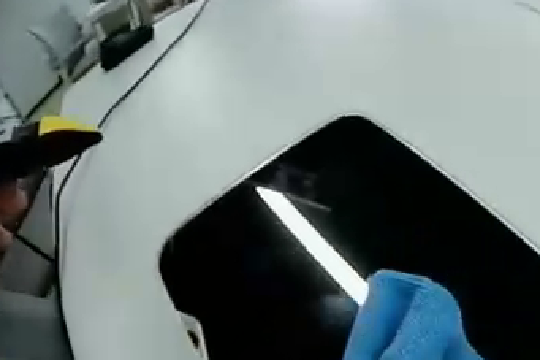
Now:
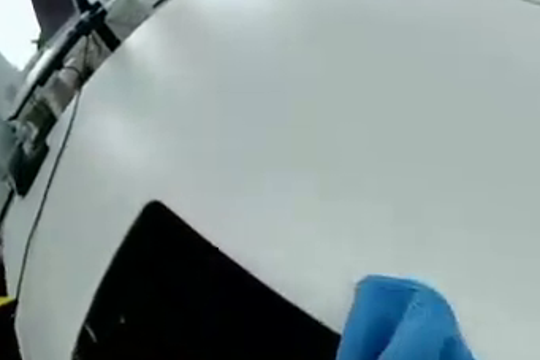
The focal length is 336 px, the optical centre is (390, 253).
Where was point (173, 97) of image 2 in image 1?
[367, 37]
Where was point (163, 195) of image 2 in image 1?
[374, 115]
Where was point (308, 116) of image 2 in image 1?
[532, 112]
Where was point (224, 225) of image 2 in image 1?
[463, 166]
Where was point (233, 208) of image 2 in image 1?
[472, 156]
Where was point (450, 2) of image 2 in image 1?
out of view
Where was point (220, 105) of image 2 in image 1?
[436, 65]
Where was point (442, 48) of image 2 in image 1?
out of view
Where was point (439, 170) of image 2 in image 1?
out of view
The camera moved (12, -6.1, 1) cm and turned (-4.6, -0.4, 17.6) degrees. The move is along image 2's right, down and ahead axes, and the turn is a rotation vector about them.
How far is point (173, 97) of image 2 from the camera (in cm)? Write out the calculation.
Match in image 1: (367, 37)
Lens distortion: too large to triangulate
Estimated depth ≈ 24.0 cm
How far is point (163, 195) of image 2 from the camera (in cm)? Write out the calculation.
Match in image 1: (374, 115)
Lens distortion: too large to triangulate
Estimated depth ≈ 19.3 cm
